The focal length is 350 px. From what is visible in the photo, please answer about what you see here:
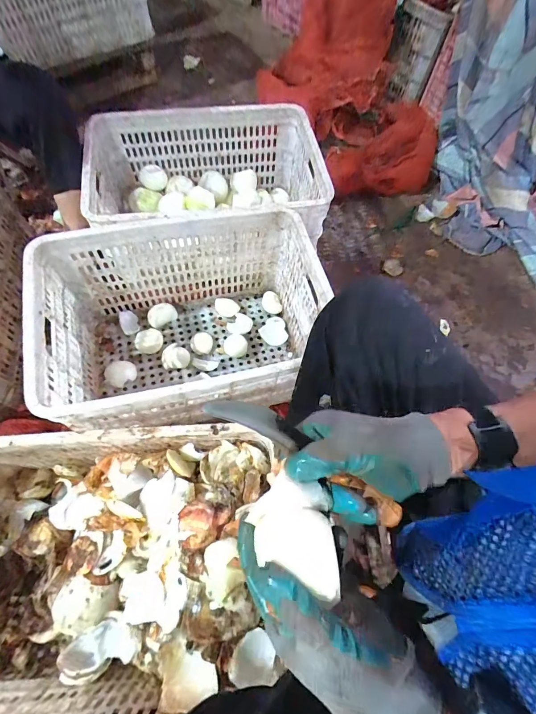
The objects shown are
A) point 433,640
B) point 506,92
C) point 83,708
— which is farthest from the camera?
point 506,92

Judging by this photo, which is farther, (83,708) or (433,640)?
(83,708)

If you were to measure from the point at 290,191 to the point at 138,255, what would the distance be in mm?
660

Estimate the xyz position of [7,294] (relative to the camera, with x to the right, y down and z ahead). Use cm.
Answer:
(-58.5, -14.1, 78.2)

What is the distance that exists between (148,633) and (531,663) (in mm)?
491

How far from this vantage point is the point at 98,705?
1.520 ft

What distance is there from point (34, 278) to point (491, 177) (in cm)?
137.1

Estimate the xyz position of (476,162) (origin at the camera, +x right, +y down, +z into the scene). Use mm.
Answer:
(685, -638, 1142)

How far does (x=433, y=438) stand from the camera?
1.045 ft

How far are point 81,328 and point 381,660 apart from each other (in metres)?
0.809

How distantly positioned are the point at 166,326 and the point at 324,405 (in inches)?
21.65

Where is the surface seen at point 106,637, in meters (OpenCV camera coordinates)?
(-0.254, 0.441, 0.548)

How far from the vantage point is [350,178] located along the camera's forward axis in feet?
4.509

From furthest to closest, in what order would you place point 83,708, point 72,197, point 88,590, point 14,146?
point 14,146 → point 72,197 → point 88,590 → point 83,708

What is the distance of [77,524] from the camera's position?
566mm

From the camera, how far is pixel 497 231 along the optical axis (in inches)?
46.13

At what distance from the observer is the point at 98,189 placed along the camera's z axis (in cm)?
79.9

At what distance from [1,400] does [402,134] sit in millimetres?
1662

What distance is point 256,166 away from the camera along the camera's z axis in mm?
1094

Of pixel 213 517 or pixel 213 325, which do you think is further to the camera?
pixel 213 325

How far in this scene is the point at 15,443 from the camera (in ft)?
1.688

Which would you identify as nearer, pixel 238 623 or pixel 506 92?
pixel 238 623

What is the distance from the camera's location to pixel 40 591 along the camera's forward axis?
0.546m
